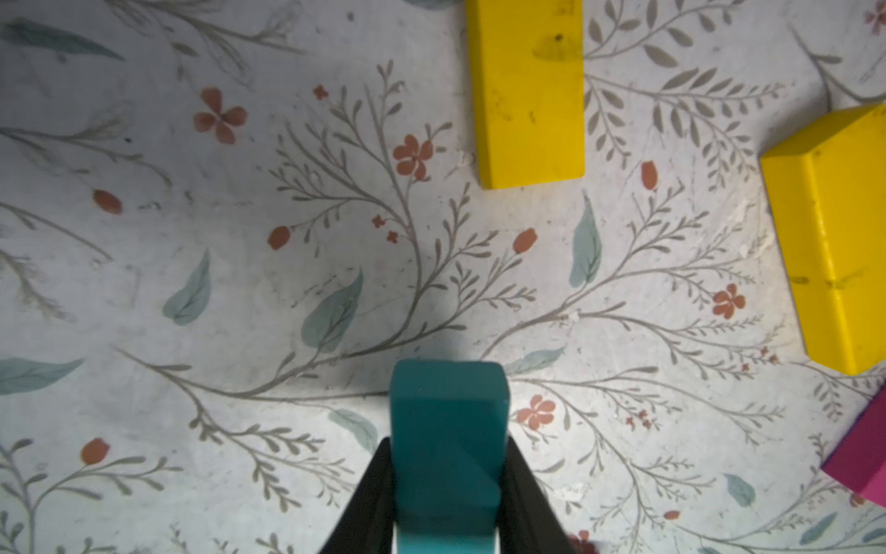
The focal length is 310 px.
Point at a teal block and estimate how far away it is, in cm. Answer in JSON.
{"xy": [450, 399], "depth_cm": 7.4}
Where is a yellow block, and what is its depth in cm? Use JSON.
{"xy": [524, 35], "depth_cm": 8.1}
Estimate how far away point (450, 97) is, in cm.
9.5
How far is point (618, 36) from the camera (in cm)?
9.7
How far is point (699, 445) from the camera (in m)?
0.14
